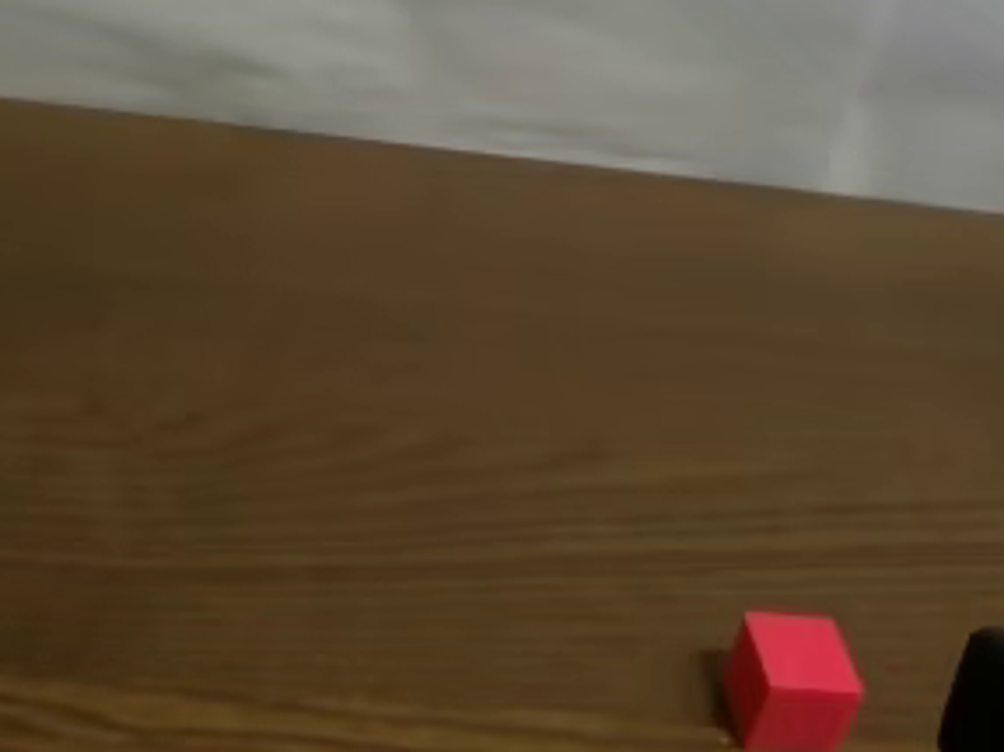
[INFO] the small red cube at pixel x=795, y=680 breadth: 36 mm
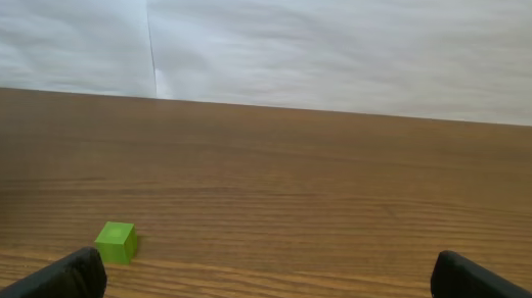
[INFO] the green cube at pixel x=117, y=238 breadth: 36 mm
